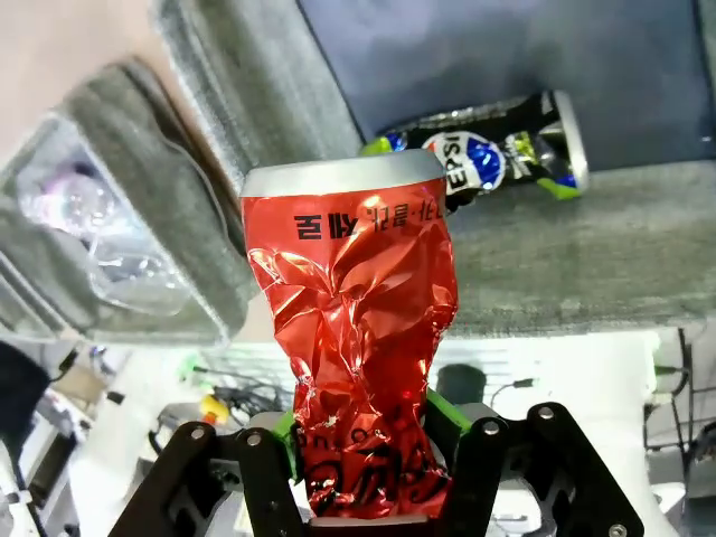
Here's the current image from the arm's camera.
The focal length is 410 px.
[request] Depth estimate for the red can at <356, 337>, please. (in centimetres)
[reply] Approximately 9.9 centimetres.
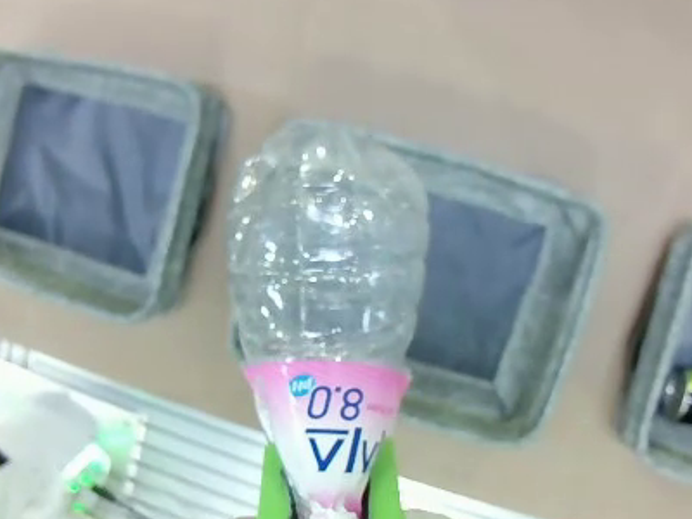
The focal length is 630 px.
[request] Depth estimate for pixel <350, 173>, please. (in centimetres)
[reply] Approximately 13.2 centimetres.
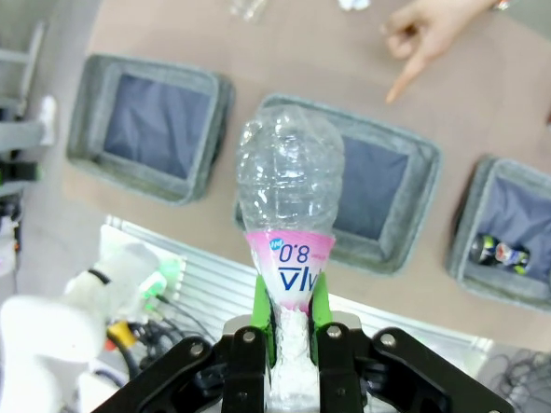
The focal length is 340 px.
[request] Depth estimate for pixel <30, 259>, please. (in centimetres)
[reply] Approximately 188.2 centimetres.
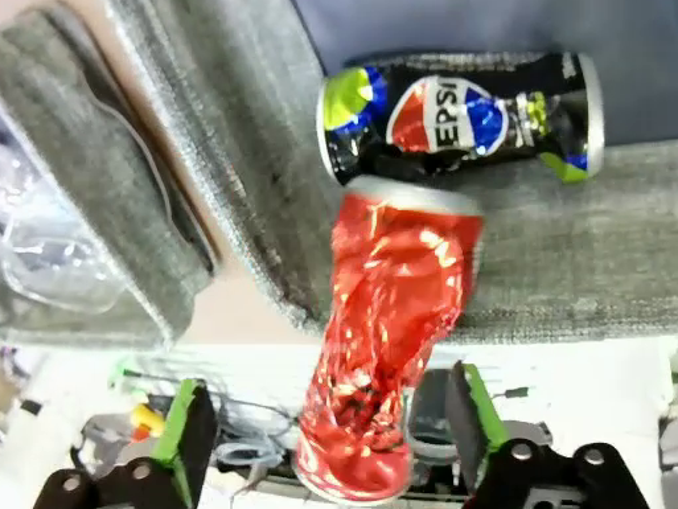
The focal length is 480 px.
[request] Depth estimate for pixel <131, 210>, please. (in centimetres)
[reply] Approximately 26.6 centimetres.
